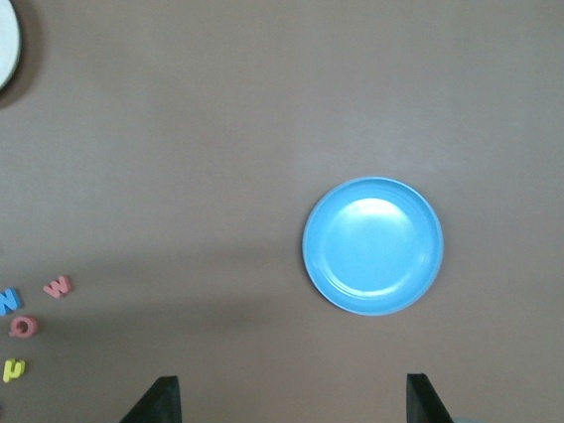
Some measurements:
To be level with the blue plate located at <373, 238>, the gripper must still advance 0.40 m.
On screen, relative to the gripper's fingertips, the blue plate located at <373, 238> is higher.
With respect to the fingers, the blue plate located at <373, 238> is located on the right.
